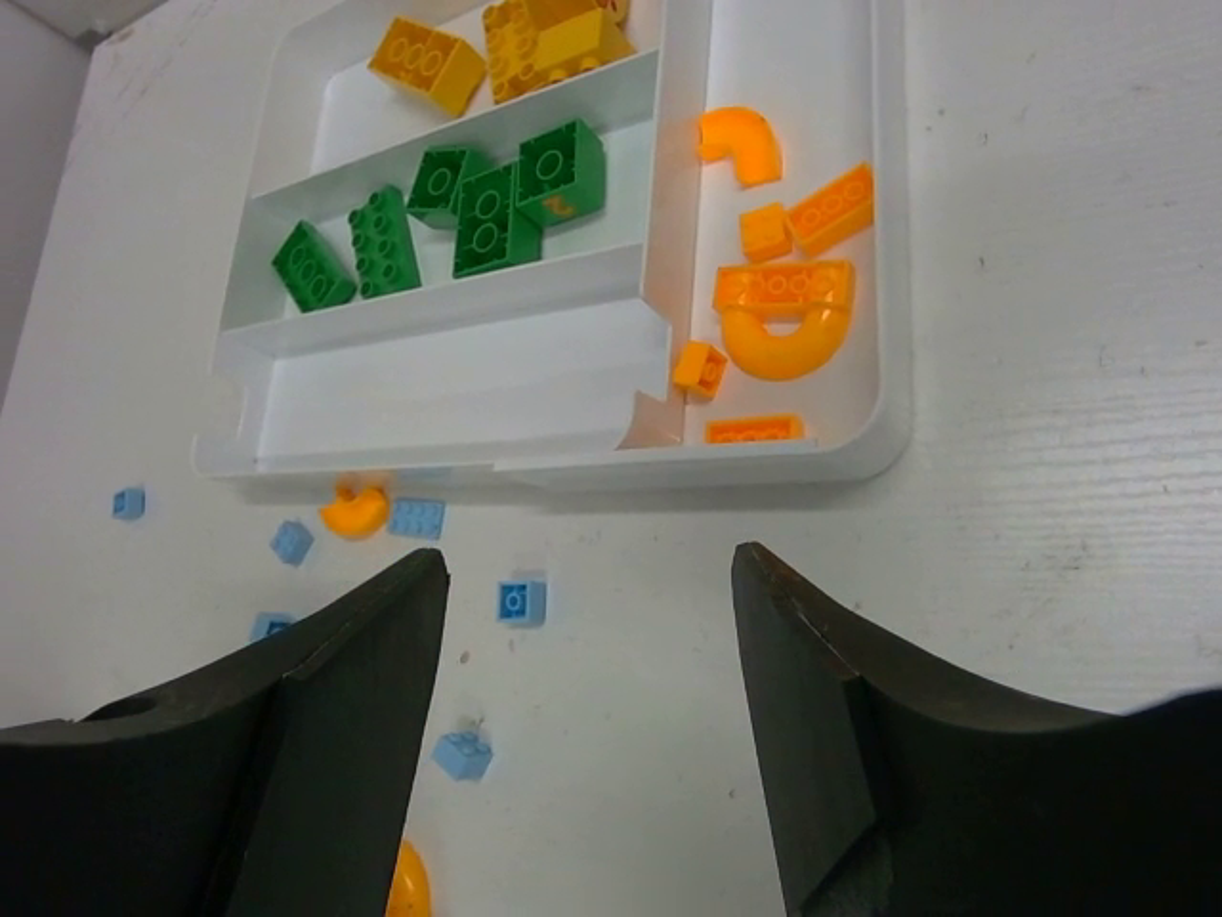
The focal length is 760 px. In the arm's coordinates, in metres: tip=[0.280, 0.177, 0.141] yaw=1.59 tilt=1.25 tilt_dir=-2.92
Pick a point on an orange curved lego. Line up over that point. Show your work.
Orange curved lego: at (732, 132)
Where the gripper would land: (788, 619)
Offset right in the picture ≈ 0.000 m
Offset up in the picture ≈ 0.178 m
Picture right, in the arm's axes = (cos(yaw), sin(yaw)) = (cos(1.59), sin(1.59)) = (-0.019, 1.000)
Picture up, in the arm's axes = (-sin(yaw), cos(yaw)) = (-1.000, -0.019)
Move = offset right · picture right + offset up · picture up = 0.000 · (-0.019, 1.000) + 0.178 · (-1.000, -0.019) = (-0.178, -0.003) m
Goal = tip + move = (0.280, 0.177) + (-0.178, -0.003) = (0.102, 0.174) m
Length of the move = √((-0.178)² + (-0.003)²) = 0.178 m
Lined up to begin with (within 0.02 m)? 0.178 ≥ 0.02, so no
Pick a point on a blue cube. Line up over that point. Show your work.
Blue cube: at (461, 753)
Where the gripper would land: (788, 619)
Offset right in the picture ≈ -0.127 m
Offset up in the picture ≈ -0.043 m
Picture right, in the arm's axes = (cos(yaw), sin(yaw)) = (cos(1.59), sin(1.59)) = (-0.019, 1.000)
Picture up, in the arm's axes = (-sin(yaw), cos(yaw)) = (-1.000, -0.019)
Move = offset right · picture right + offset up · picture up = -0.127 · (-0.019, 1.000) + (-0.043) · (-1.000, -0.019) = (0.045, -0.126) m
Goal = tip + move = (0.280, 0.177) + (0.045, -0.126) = (0.325, 0.051) m
Length of the move = √(0.045² + (-0.126)²) = 0.134 m
Lined up to begin with (within 0.02 m)? 0.134 ≥ 0.02, so no
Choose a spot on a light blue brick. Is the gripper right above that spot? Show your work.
Light blue brick: at (413, 516)
Where the gripper would land: (788, 619)
Offset right in the picture ≈ -0.166 m
Offset up in the picture ≈ 0.056 m
Picture right, in the arm's axes = (cos(yaw), sin(yaw)) = (cos(1.59), sin(1.59)) = (-0.019, 1.000)
Picture up, in the arm's axes = (-sin(yaw), cos(yaw)) = (-1.000, -0.019)
Move = offset right · picture right + offset up · picture up = -0.166 · (-0.019, 1.000) + 0.056 · (-1.000, -0.019) = (-0.053, -0.167) m
Goal = tip + move = (0.280, 0.177) + (-0.053, -0.167) = (0.227, 0.010) m
Length of the move = √((-0.053)² + (-0.167)²) = 0.175 m
Lined up (within 0.02 m)? 0.175 ≥ 0.02, so no
